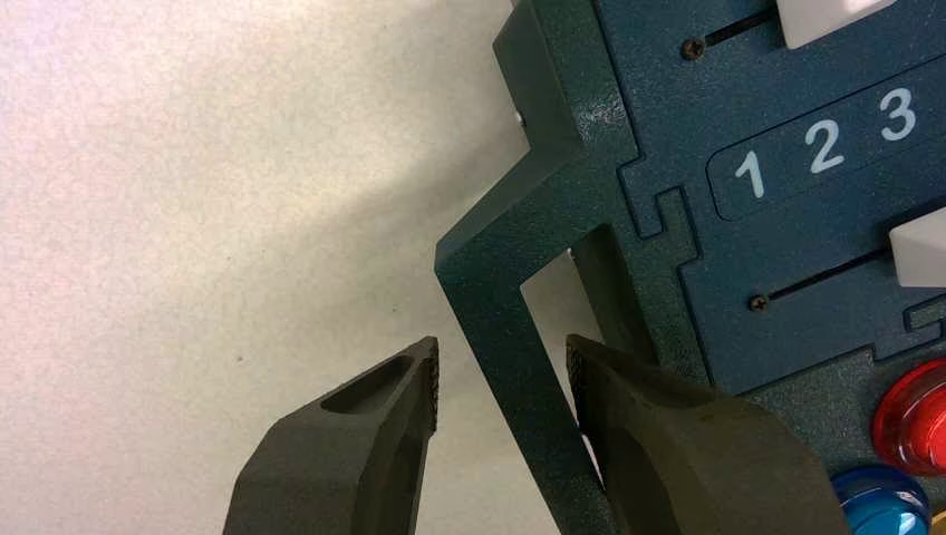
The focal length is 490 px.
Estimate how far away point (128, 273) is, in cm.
18.8
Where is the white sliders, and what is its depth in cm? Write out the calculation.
Position in the image: (924, 249)
Opposite edges: (917, 217), (917, 287)
Span in the image = 287 - 217 = 70 px
True span ≈ 1.4 cm
Distance = focal length * true span / span in the image = 490 * 1.4 / 70 = 9.8 cm
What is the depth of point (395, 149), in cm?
18.0
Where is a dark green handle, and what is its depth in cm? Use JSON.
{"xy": [514, 369], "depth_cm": 10.7}
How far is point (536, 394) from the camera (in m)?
0.109
